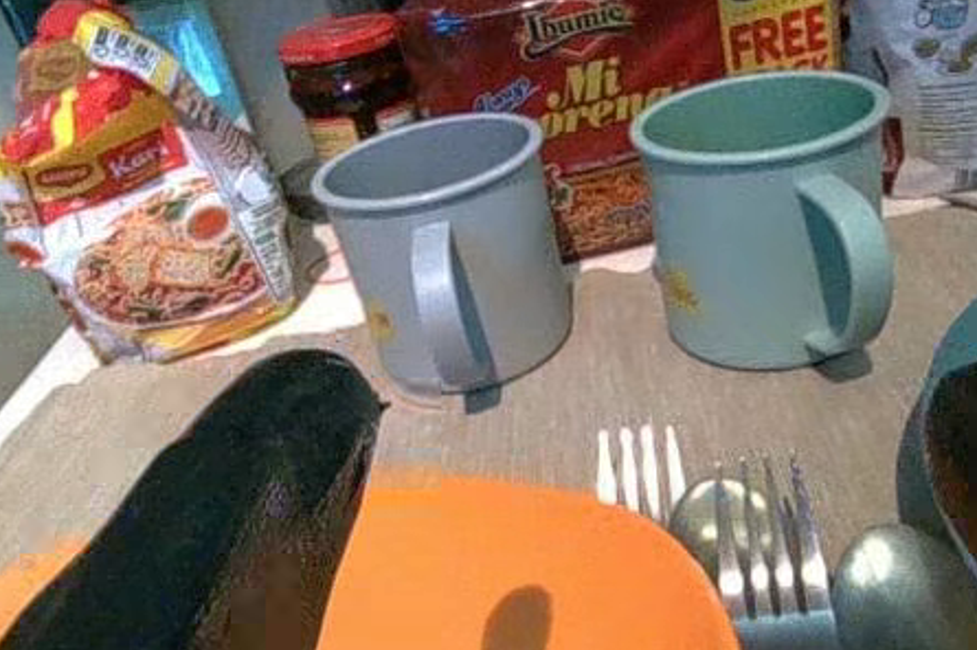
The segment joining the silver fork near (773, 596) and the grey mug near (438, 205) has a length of 15.7 cm.
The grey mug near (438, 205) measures 7.2 cm across.
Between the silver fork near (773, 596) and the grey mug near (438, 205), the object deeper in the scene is the grey mug.
